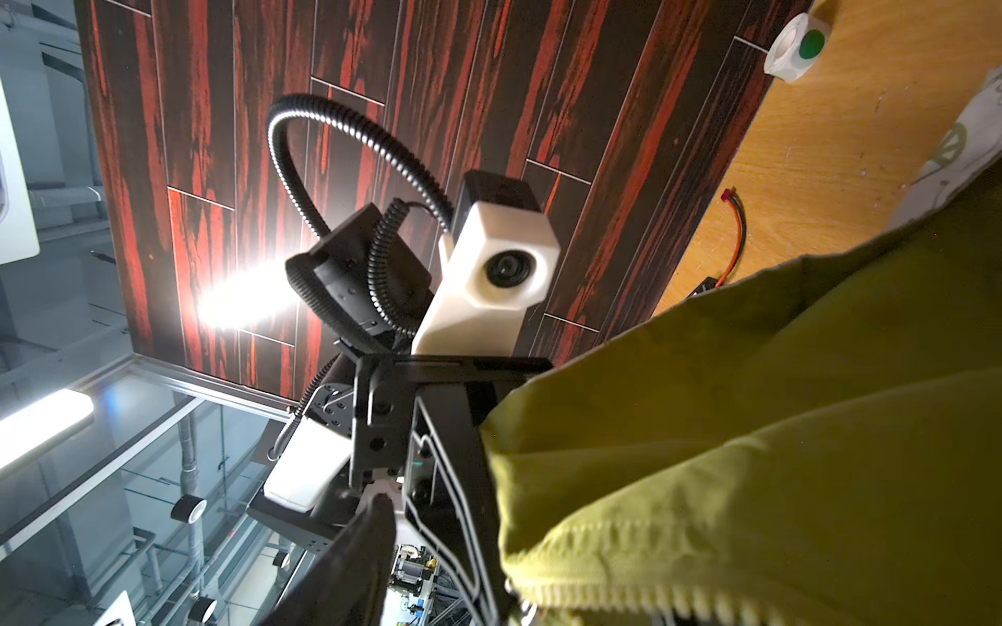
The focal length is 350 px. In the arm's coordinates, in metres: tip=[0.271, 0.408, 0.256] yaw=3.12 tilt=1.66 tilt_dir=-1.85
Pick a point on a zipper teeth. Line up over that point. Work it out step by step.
Zipper teeth: at (648, 598)
Where the gripper would land: (507, 509)
Offset right in the picture ≈ 0.014 m
Offset up in the picture ≈ -0.028 m
Picture right, in the arm's axes = (cos(yaw), sin(yaw)) = (cos(3.12), sin(3.12)) = (-1.000, 0.022)
Picture up, in the arm's axes = (-sin(yaw), cos(yaw)) = (-0.022, -1.000)
Move = offset right × picture right + offset up × picture up = 0.014 × (-1.000, 0.022) + (-0.028) × (-0.022, -1.000) = (-0.013, 0.028) m
Goal = tip + move = (0.271, 0.408) + (-0.013, 0.028) = (0.258, 0.436) m
Length of the move = √((-0.013)² + 0.028²) = 0.031 m
Lined up before the move (within 0.02 m)? 0.031 ≥ 0.02, so no
